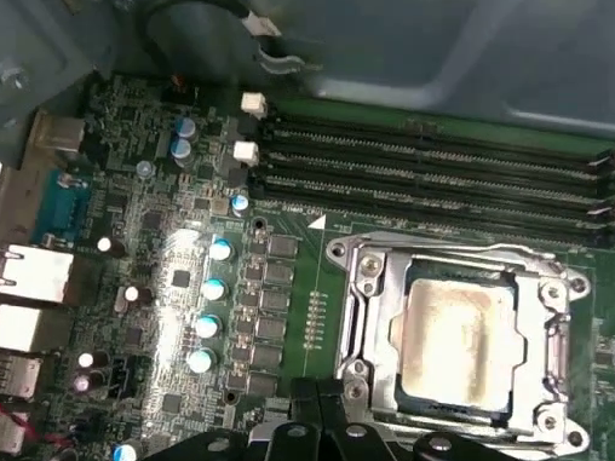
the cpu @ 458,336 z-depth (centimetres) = 17.8
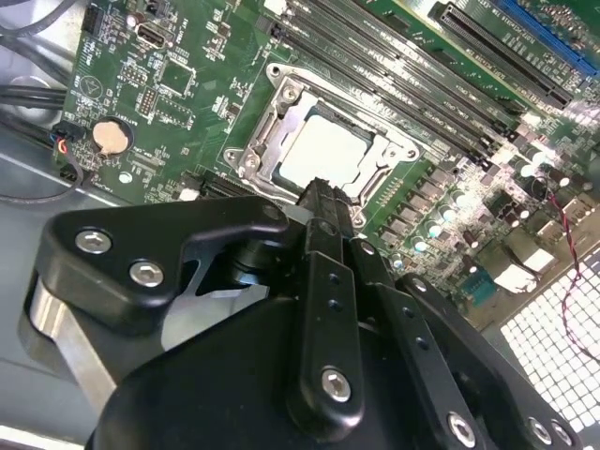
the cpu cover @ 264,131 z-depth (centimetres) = 21.1
